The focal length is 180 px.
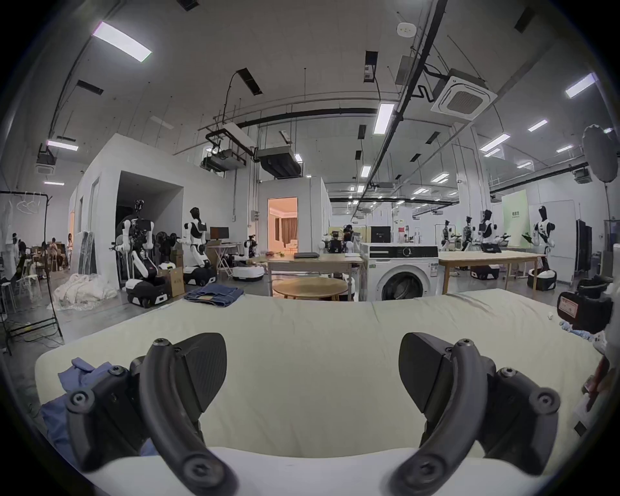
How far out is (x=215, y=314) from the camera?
26.91 inches

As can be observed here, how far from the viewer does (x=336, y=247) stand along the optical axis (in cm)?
274.0

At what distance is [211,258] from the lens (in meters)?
4.111

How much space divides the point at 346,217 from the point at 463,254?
7.142m

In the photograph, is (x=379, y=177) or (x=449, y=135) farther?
(x=379, y=177)

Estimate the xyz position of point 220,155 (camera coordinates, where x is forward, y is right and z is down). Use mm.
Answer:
(4632, -2698, -2788)

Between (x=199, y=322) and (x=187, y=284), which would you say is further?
(x=187, y=284)

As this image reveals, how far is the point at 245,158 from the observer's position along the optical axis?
18.543ft

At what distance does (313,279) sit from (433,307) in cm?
145.2

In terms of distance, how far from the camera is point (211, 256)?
411.5 cm

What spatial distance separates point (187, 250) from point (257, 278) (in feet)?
7.125

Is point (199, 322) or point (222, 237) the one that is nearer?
point (199, 322)

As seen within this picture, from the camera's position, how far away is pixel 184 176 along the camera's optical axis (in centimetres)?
394.0

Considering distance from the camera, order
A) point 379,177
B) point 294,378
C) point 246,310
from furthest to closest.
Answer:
1. point 379,177
2. point 246,310
3. point 294,378

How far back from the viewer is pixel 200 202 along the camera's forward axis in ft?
15.067

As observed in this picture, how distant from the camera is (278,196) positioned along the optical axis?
6.405 m

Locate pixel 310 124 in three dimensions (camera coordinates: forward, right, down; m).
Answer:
(5.832, 0.011, -4.590)

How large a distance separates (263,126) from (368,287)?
6.737 m

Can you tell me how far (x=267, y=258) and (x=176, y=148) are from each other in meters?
6.669

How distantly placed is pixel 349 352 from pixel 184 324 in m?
0.593

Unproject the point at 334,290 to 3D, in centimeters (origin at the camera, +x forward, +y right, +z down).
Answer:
(163.2, 22.0, 37.8)

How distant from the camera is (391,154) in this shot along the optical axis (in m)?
7.627

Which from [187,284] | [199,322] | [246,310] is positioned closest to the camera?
[199,322]
